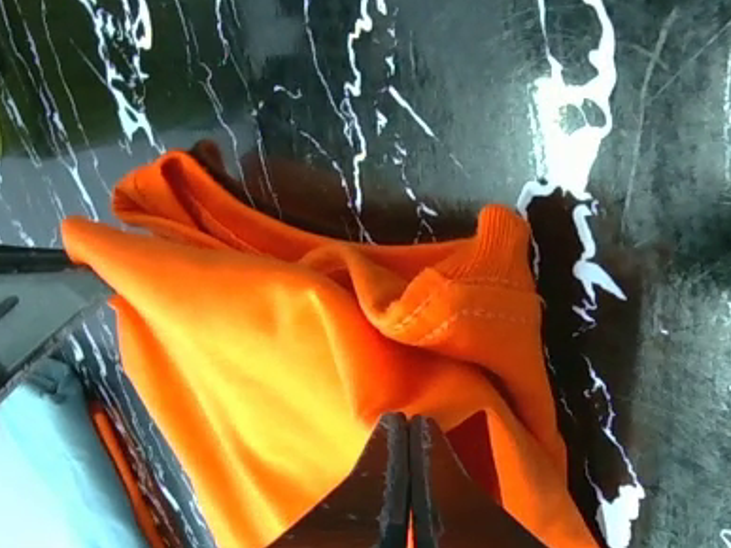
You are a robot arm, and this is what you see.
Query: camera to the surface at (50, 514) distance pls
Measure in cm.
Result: 87.4 centimeters
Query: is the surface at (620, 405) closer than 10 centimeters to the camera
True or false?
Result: false
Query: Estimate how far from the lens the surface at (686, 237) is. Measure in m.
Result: 0.141 meters
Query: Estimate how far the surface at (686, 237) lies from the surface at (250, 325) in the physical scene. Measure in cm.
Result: 12.2 centimeters
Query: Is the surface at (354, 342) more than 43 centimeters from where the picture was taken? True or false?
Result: false
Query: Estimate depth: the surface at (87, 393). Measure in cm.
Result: 60.4 centimeters
